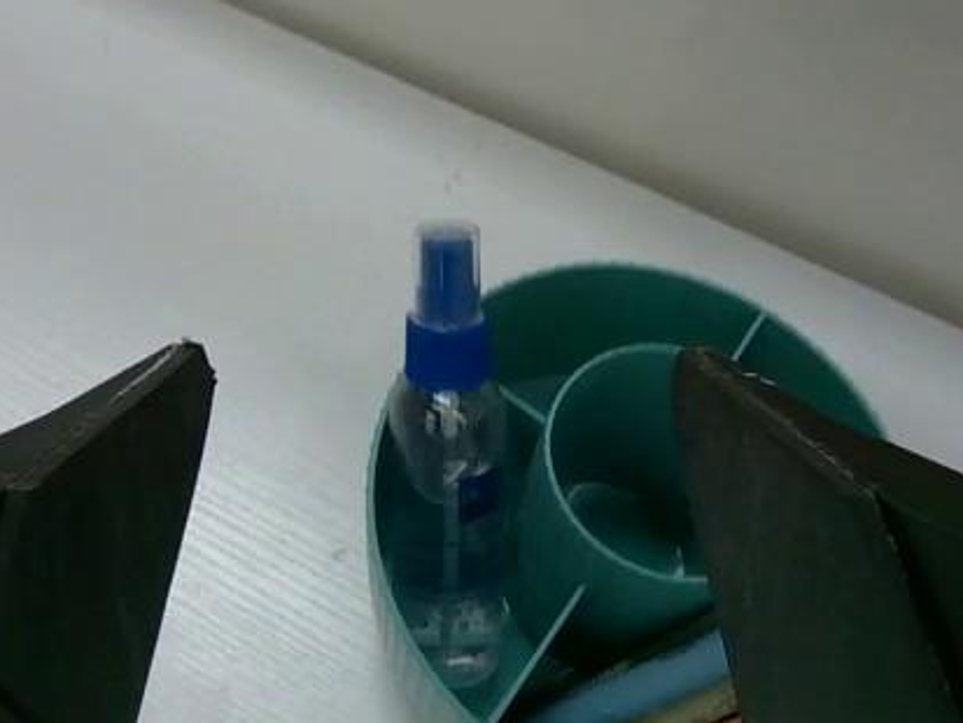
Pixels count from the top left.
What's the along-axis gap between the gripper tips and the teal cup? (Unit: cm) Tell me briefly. Around 5.3cm forward.
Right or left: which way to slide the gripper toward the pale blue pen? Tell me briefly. Right!
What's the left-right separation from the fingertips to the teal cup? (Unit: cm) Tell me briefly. About 5.8cm to the right.
